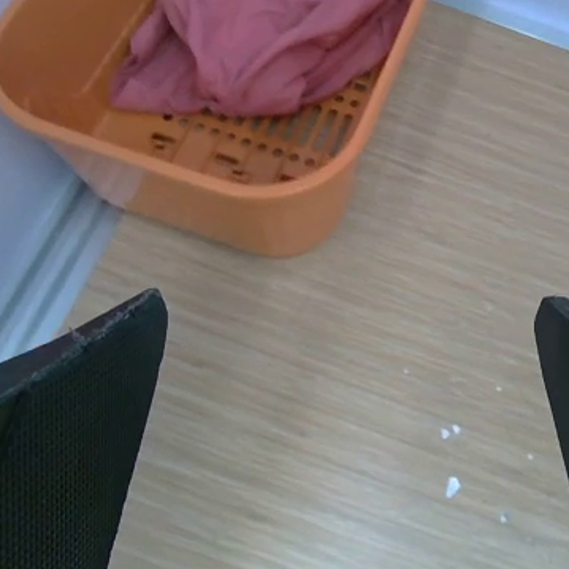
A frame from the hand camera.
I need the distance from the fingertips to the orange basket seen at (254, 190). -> Looks like 257 mm.
